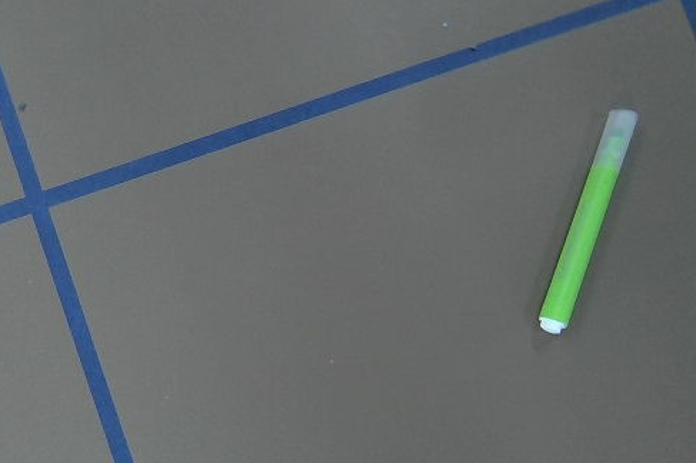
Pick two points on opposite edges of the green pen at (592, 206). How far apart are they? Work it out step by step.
Actual span ~ 13.5 cm
Opposite edges: (549, 333), (625, 110)
Apparent span = sqrt((625 - 549)**2 + (333 - 110)**2) = 236 px
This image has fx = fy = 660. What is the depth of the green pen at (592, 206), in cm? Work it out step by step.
Distance from the camera = focal length * actual span / apparent span = 660 * 13.5 / 236 = 37.8 cm
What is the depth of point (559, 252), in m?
0.385
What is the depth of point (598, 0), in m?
0.393
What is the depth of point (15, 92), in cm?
38.3
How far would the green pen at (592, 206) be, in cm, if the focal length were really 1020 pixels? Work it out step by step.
Distance from the camera = focal length * actual span / apparent span = 1020 * 13.5 / 236 = 58.3 cm
